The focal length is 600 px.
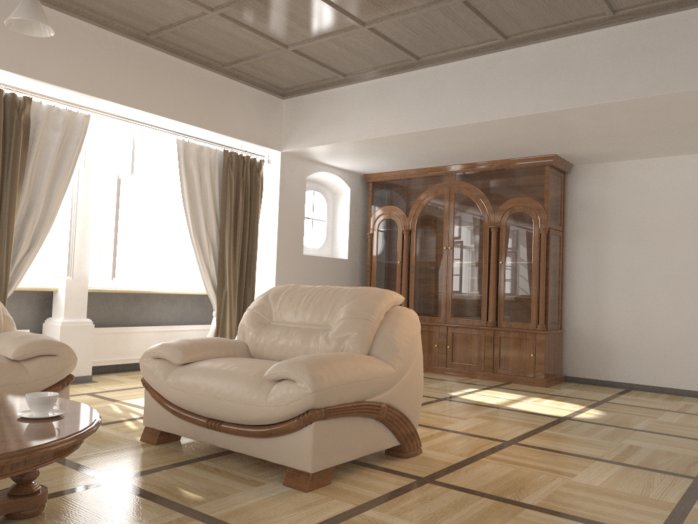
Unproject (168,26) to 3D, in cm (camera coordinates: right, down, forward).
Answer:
(-143, -186, 478)

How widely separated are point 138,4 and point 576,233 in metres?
4.70

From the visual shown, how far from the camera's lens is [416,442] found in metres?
3.25

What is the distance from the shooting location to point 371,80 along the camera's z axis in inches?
224

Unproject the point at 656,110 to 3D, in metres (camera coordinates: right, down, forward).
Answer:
(2.29, -1.13, 4.50)

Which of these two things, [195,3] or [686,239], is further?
[686,239]

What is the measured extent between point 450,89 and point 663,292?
2899 mm

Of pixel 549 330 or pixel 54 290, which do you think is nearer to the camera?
pixel 54 290

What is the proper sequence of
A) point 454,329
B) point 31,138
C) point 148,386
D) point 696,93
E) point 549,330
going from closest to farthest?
point 148,386
point 696,93
point 31,138
point 549,330
point 454,329

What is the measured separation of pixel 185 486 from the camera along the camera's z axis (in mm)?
2624

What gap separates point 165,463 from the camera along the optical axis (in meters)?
2.94

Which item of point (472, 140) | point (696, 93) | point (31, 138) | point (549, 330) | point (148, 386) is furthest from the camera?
point (549, 330)

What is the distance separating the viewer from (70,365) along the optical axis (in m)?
3.31

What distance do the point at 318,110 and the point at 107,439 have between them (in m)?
3.84

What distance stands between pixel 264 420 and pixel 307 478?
323mm

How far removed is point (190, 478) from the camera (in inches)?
107

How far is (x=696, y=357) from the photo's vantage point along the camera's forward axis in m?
5.67

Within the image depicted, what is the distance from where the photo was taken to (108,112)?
512cm

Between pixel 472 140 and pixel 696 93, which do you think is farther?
pixel 472 140

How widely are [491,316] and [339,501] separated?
13.5 feet

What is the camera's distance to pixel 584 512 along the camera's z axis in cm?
249

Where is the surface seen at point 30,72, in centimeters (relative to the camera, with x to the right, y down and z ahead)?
(-228, -135, 432)

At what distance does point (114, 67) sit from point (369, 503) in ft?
13.1
